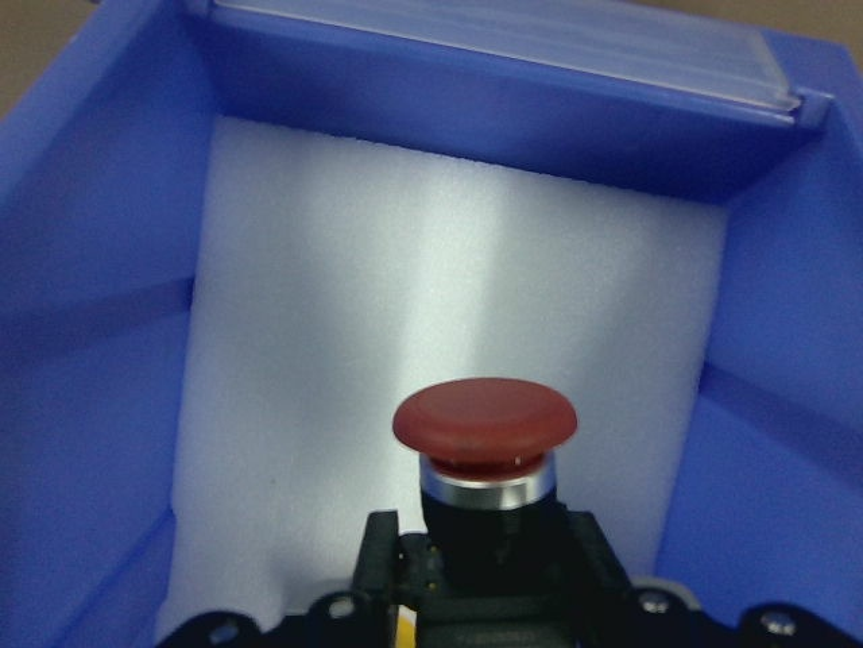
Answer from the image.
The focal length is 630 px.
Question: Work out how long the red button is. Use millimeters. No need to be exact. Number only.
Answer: 40

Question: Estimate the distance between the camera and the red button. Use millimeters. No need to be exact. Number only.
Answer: 129

